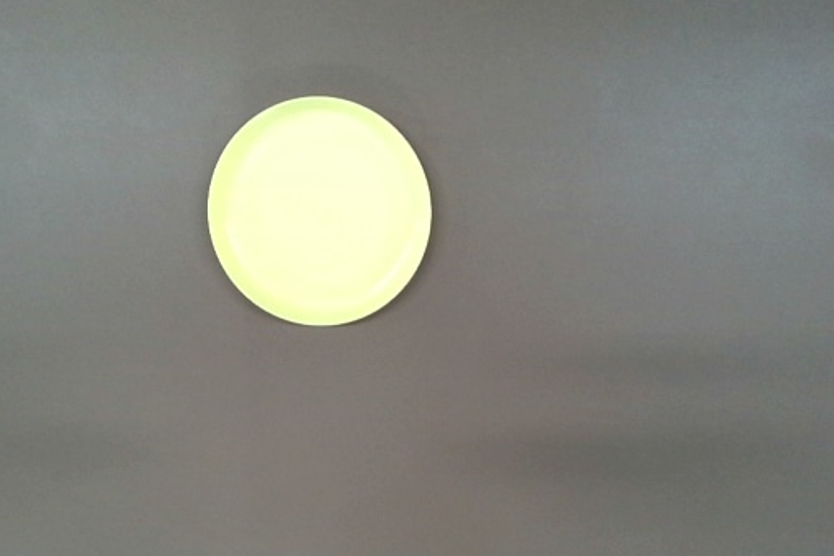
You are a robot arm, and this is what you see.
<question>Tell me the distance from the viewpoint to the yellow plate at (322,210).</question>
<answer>~54.0 cm</answer>
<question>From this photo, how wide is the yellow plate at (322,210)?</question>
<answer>~18.6 cm</answer>
